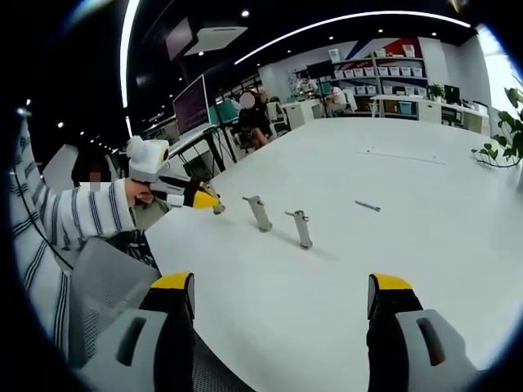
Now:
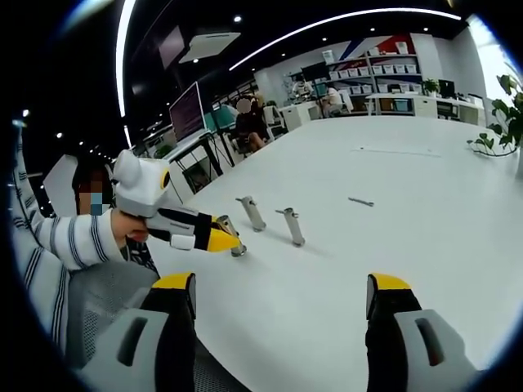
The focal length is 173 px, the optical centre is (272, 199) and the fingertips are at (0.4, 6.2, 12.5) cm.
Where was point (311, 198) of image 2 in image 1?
[318, 200]
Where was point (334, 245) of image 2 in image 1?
[340, 248]
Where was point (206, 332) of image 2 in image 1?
[207, 331]
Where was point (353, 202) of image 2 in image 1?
[360, 206]
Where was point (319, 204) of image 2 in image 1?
[326, 206]
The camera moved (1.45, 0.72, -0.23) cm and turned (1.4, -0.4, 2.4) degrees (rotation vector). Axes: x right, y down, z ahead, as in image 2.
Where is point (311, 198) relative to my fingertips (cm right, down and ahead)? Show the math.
In image 1: (318, 200)
Lens distortion: small
Corrected for the turn = (318, 200) rotated by (-1.4, 0.4, -2.4) degrees = (319, 202)
Parallax in x = 319 - 311 = 8 px, too small to triangulate
Depth ~ 33.9 cm
Right of the camera ~ 7.9 cm
Down from the camera ~ -0.1 cm
Offset = (right, down, depth) - fingertips = (7.9, -0.1, 33.9) - (0.4, 6.2, 12.5) = (7.5, -6.3, 21.4) cm
Between the fingers? no
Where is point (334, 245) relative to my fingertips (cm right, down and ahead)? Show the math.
In image 1: (340, 248)
Lens distortion: too large to triangulate
Depth ~ 22.7 cm
Right of the camera ~ 8.8 cm
Down from the camera ~ 6.5 cm
Offset = (right, down, depth) - fingertips = (8.8, 6.5, 22.7) - (0.4, 6.2, 12.5) = (8.4, 0.3, 10.2) cm
Between the fingers? no
